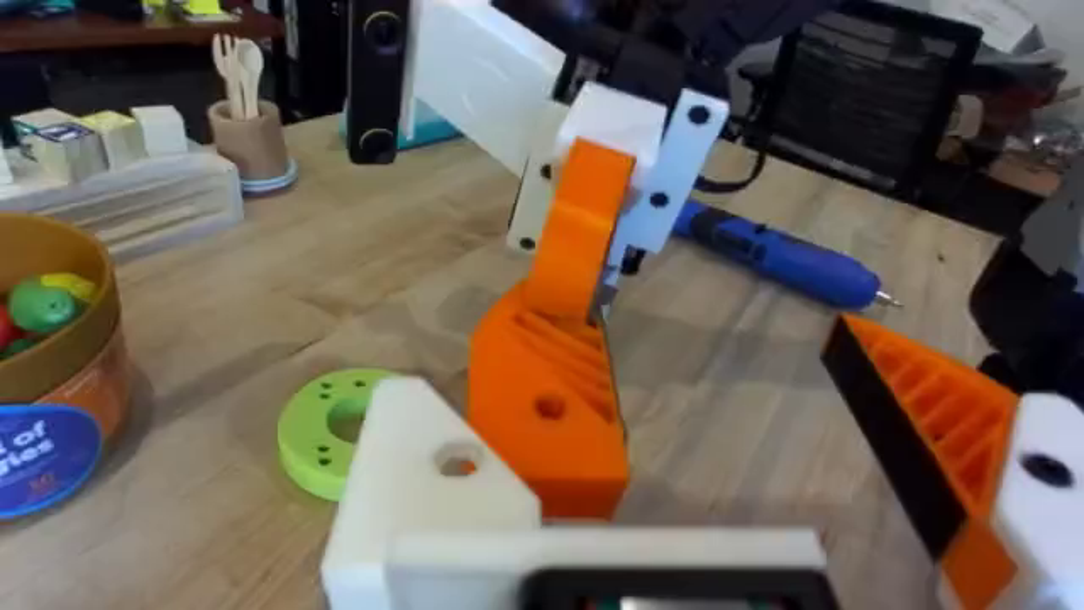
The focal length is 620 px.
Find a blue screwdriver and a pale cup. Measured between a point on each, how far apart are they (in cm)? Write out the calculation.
Blue screwdriver: at (779, 263), depth ≈ 57.7 cm
Pale cup: at (254, 144), depth ≈ 54.6 cm
Gap across the image ≈ 48.8 cm
Depth gap = 57.7 - 54.6 = 3.1 cm
Distance = √(gap across the image² + depth gap²) = √(48.8² + 3.1²) = 48.9 cm
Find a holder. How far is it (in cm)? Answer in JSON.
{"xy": [305, 438], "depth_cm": 33.2}
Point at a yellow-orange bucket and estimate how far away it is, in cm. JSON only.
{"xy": [41, 422], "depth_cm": 26.1}
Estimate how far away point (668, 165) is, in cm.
24.4
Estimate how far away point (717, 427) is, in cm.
41.8
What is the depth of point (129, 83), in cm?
278.6
